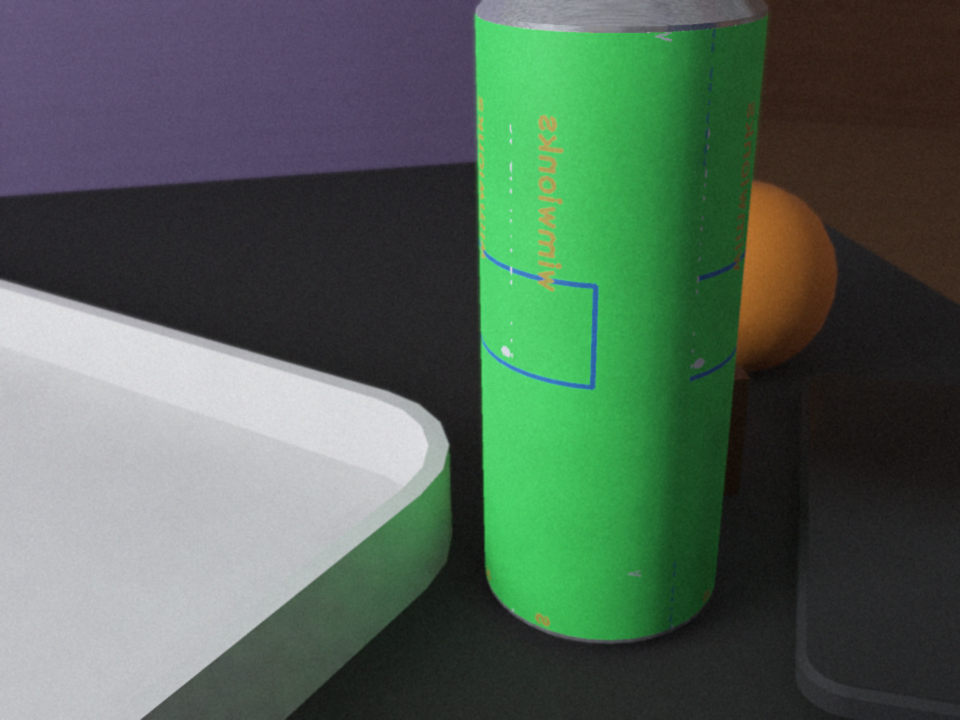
Find the distance between the can located at (x=611, y=300) and the camera. In millimetres, please. Answer: around 193mm
what is distance between the can located at (x=611, y=300) and pixel (x=383, y=406)
In millimetres, please. Answer: around 103mm
Give me the range from the camera to pixel (x=243, y=470). In millimetres, please. Answer: around 295mm
